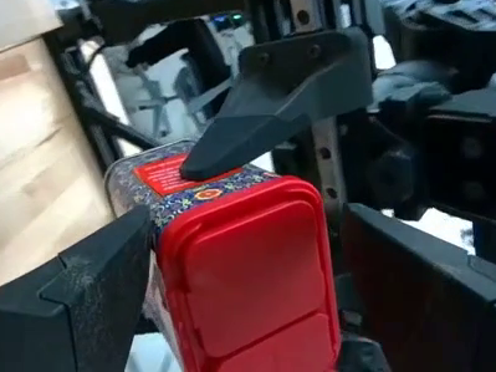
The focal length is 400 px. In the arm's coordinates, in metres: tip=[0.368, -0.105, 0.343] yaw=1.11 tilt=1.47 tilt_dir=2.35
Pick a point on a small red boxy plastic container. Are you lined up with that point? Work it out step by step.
Small red boxy plastic container: at (241, 305)
Where the gripper would land if it went straight down: (243, 222)
Error right in the picture ≈ 0.012 m
Error up in the picture ≈ -0.016 m
Picture right, in the arm's axes = (cos(yaw), sin(yaw)) = (cos(1.11), sin(1.11)) = (0.445, 0.896)
Picture up, in the arm's axes = (-sin(yaw), cos(yaw)) = (-0.896, 0.445)
Move = error right * picture right + error up * picture up = 0.012 * (0.445, 0.896) + (-0.016) * (-0.896, 0.445) = (0.020, 0.004) m
New position = tip + move = (0.368, -0.105) + (0.020, 0.004) = (0.388, -0.101) m
Distance to move = sqrt(0.020^2 + 0.004^2) = 0.02040 m
Lined up (within 0.02 m)? 0.02040 >= 0.02, so no
